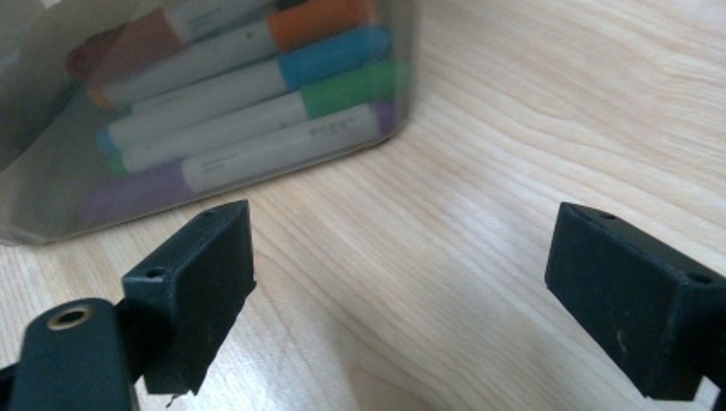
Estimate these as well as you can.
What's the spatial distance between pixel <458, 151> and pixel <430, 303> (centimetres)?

~6.6 cm

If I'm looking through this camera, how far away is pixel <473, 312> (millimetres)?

~122 mm

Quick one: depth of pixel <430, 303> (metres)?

~0.126 m

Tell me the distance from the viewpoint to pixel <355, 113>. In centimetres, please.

~15.5 cm

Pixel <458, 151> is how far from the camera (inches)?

~6.2 in

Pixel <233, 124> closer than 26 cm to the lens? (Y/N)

Y

